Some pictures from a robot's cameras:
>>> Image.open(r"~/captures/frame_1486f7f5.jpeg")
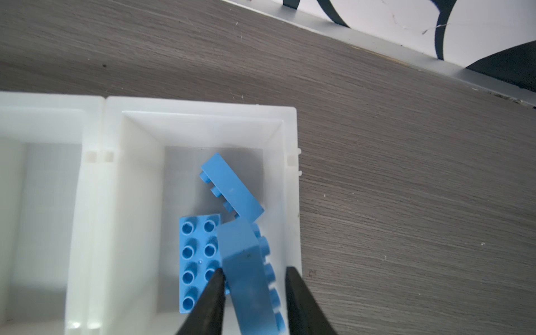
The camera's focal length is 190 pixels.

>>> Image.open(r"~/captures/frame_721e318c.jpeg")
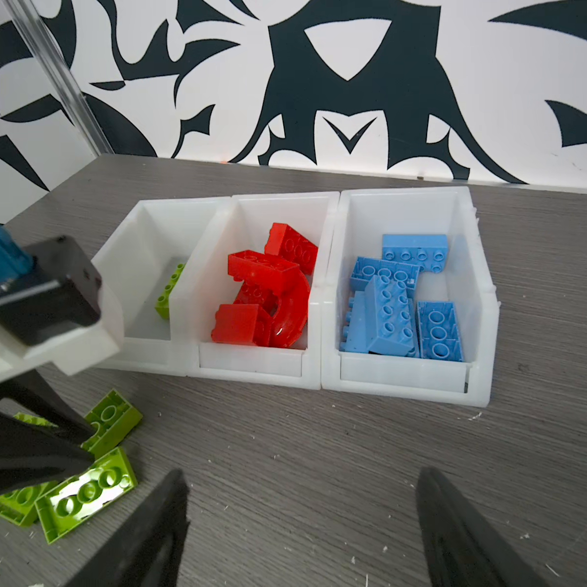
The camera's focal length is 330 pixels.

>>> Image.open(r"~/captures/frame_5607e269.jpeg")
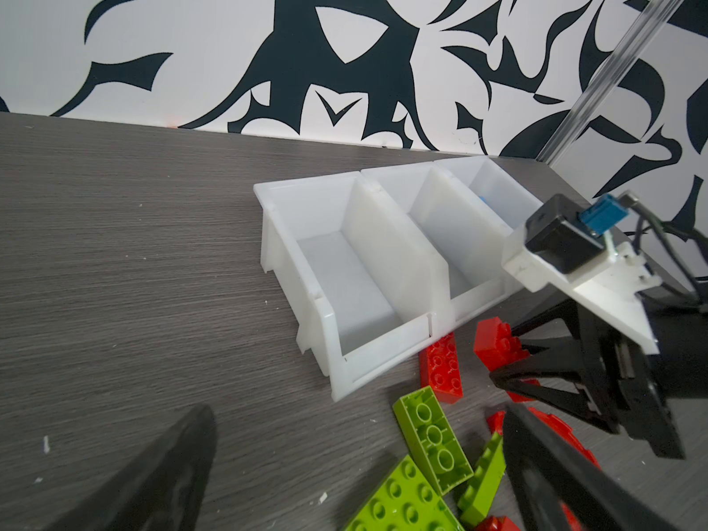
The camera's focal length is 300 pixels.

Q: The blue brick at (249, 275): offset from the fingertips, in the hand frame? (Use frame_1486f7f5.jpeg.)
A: 2 mm left / 10 mm up / 7 mm back
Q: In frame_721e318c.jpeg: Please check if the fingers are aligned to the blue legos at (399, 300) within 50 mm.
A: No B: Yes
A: A
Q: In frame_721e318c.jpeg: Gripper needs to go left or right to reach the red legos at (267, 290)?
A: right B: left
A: B
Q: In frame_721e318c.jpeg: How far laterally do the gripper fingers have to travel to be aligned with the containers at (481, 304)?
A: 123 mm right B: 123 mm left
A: A
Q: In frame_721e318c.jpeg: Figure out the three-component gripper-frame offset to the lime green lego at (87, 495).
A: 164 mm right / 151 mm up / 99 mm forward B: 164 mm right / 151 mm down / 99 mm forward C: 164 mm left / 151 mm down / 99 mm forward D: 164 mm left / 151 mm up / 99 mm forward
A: C
